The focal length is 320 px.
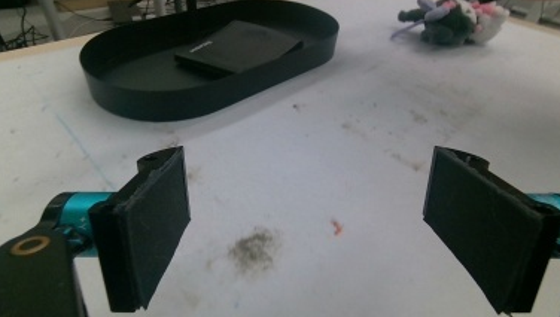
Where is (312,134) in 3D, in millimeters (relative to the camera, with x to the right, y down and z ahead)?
(27, -20, 279)

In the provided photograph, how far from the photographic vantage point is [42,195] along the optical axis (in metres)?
0.208

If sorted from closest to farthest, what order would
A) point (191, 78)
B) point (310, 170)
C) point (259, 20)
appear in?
point (310, 170) < point (191, 78) < point (259, 20)

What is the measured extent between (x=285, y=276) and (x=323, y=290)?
0.073 ft

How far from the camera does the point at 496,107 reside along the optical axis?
0.339 meters

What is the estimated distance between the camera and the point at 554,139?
303mm

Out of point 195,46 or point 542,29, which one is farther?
point 542,29

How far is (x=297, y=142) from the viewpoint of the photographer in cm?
27.0

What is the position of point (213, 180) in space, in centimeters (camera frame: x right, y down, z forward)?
(-4.7, 1.6, 22.9)

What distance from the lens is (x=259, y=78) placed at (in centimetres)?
31.2

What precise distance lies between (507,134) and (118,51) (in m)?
0.398

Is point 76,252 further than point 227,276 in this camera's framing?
No

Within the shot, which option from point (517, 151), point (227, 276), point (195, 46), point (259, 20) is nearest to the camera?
point (227, 276)

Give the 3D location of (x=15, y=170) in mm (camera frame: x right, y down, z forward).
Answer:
(-184, 8, 222)

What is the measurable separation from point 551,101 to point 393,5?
34.4 centimetres

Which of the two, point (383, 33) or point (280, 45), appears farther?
point (383, 33)

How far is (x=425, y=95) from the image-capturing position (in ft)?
1.133

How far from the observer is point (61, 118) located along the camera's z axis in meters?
0.271

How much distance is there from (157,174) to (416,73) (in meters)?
0.374

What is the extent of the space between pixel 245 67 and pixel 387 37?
252mm

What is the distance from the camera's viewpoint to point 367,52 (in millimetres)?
424

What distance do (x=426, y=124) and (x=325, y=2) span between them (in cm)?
38.4

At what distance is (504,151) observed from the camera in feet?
0.929
